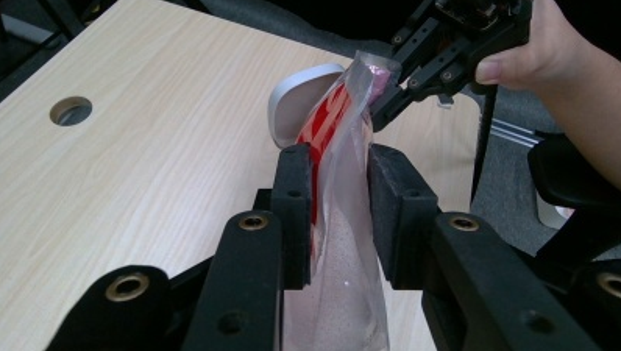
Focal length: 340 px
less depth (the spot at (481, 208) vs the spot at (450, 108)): The spot at (450, 108).
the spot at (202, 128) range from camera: 44.0 cm.
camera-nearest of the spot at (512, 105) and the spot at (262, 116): The spot at (262, 116).
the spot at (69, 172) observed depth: 39.4 cm.
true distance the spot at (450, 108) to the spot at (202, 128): 35.2 cm.
